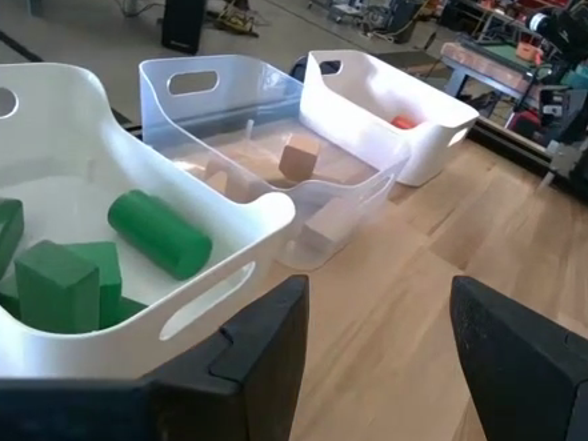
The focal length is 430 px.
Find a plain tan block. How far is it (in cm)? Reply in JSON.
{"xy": [299, 157], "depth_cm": 36.6}
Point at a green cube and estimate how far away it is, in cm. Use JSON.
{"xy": [56, 276], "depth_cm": 15.4}
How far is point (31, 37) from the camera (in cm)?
263.7
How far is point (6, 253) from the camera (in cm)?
22.5
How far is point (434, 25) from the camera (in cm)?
507.4
